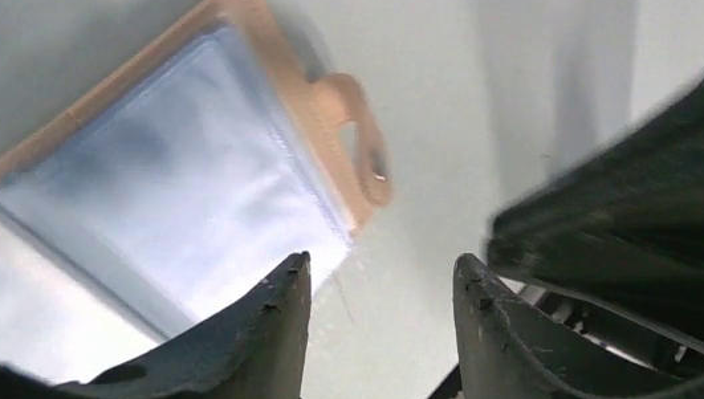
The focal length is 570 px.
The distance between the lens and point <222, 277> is 0.185 m.
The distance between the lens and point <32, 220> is 0.141 m.
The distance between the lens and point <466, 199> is 0.271 m.
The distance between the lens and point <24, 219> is 0.140 m.
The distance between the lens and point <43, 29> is 0.131 m.
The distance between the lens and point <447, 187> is 0.258 m.
